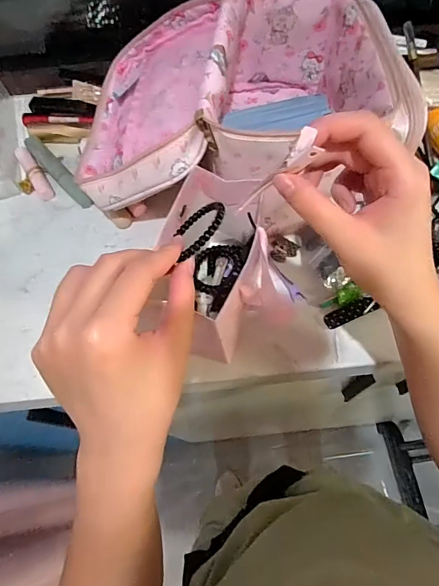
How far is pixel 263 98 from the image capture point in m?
0.479

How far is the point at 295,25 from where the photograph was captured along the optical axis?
1.329ft

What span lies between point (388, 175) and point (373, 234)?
31 mm

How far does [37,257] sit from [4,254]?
0.037 m

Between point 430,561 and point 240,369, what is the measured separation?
19.5 centimetres

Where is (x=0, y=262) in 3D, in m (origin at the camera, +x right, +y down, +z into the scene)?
(-0.238, -0.035, 0.421)

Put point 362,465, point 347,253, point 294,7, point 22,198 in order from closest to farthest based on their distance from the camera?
1. point 347,253
2. point 294,7
3. point 22,198
4. point 362,465

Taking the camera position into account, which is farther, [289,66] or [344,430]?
[344,430]

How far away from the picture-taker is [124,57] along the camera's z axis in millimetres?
440

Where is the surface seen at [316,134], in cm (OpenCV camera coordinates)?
(4.9, -8.1, 18.4)

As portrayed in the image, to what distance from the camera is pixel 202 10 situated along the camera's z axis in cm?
39.8

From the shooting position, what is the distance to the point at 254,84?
0.482 m

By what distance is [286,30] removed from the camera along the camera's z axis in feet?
1.354

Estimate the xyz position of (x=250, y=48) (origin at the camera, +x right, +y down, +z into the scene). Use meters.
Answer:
(0.038, -0.302, 0.442)

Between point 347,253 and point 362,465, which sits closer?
point 347,253

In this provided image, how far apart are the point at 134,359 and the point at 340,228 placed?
127 mm

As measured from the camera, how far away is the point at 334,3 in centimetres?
36.9

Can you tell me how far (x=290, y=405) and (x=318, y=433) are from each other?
12.8 cm

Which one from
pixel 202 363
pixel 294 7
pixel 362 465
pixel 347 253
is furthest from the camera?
pixel 362 465

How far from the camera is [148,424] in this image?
20.6 cm

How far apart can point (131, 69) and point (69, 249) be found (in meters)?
0.231

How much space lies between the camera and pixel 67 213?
43.9cm

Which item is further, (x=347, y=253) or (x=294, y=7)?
(x=294, y=7)
